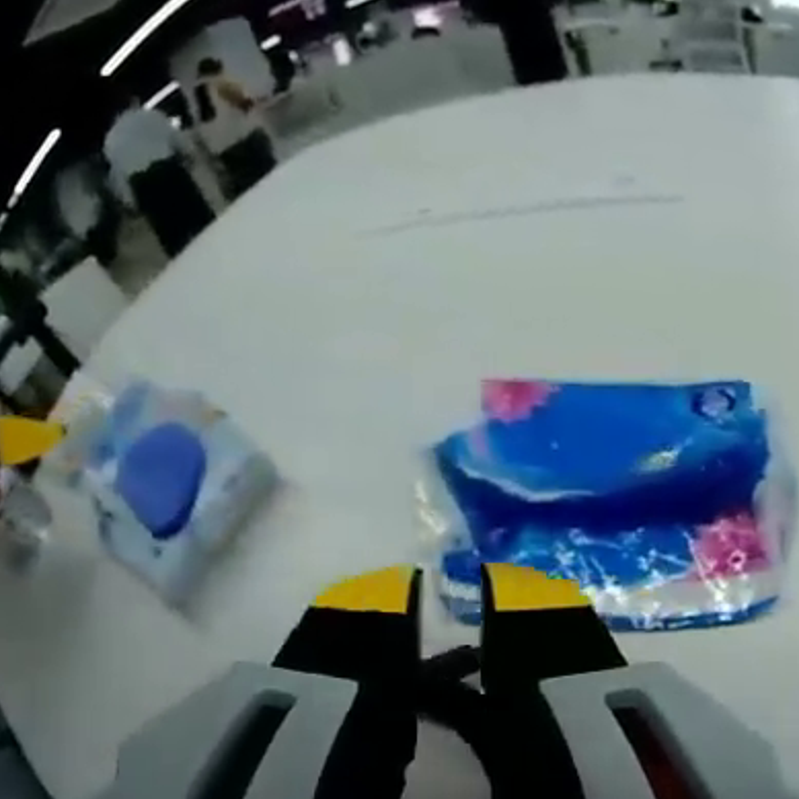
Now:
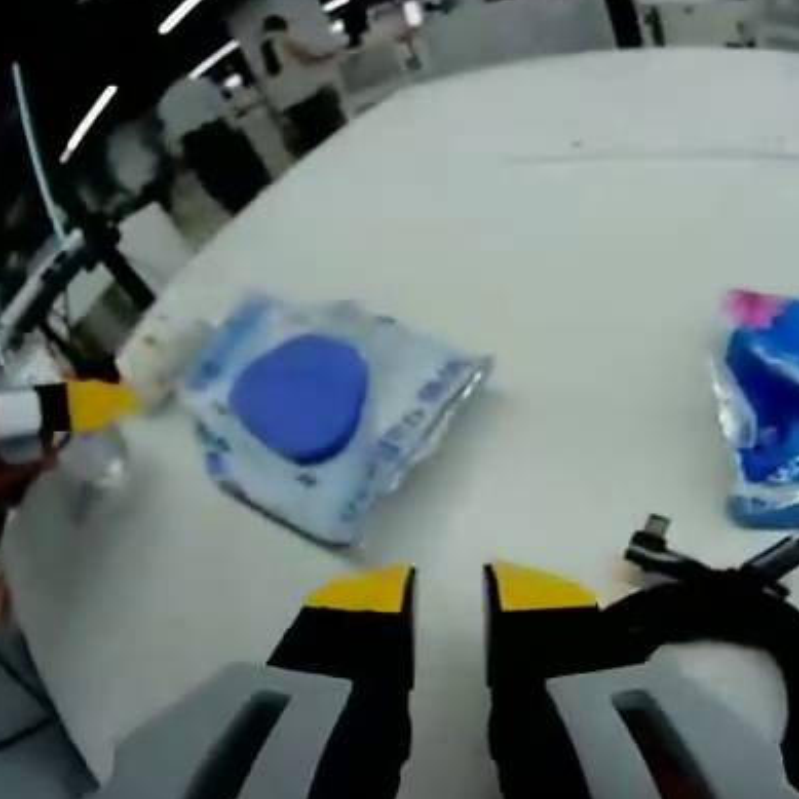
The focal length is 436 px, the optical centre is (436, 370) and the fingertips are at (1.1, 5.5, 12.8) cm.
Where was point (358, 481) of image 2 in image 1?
[183, 557]
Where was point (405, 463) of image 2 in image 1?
[202, 548]
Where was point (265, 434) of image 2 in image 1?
[137, 509]
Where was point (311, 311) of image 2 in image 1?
[174, 400]
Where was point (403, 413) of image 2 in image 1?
[212, 502]
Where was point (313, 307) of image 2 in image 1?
[176, 396]
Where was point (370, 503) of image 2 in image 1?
[187, 578]
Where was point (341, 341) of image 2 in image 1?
[190, 430]
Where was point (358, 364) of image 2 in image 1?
[199, 452]
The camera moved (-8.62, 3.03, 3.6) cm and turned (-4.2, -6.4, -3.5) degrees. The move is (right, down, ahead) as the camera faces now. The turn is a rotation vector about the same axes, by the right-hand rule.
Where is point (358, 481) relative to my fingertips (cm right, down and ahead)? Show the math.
Same point in image 1: (183, 557)
Lens distortion: too large to triangulate
Estimated depth ≈ 17.7 cm
Right of the camera ≈ -3.3 cm
Down from the camera ≈ 4.7 cm
Offset = (right, down, depth) - fingertips = (-3.3, 4.7, 17.7) - (1.1, 5.5, 12.8) = (-4.4, -0.8, 4.9) cm
Between the fingers? no
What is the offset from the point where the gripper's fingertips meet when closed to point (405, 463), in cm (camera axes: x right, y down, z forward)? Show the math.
Same point in image 1: (202, 548)
Lens distortion: too large to triangulate
Estimated depth ≈ 16.4 cm
Right of the camera = (x - centre x) * depth / focal length = (405 - 436) * 16.4 / 436 = -1.2 cm
Down from the camera = (y - centre y) * depth / focal length = (463 - 370) * 16.4 / 436 = 3.5 cm
Offset = (right, down, depth) - fingertips = (-1.2, 3.5, 16.4) - (1.1, 5.5, 12.8) = (-2.3, -2.0, 3.6) cm
Between the fingers? no
